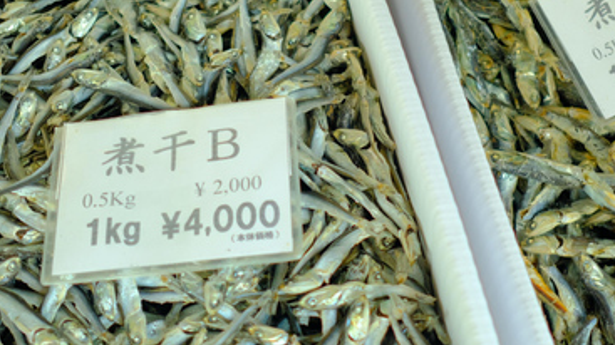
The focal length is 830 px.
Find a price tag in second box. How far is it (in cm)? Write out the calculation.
Position in the image: (173, 193)
Edges: (49, 216), (294, 166)
Span in the image = √((294 - 49)² + (216 - 166)²) = 250 px
Physical span ≈ 14.8 cm
Distance from the camera = focal length · physical span / span in the image = 830 · 14.8 / 250 = 49.1 cm
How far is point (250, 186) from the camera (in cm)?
48.9
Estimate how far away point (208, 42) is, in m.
0.569
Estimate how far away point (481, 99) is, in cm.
57.6
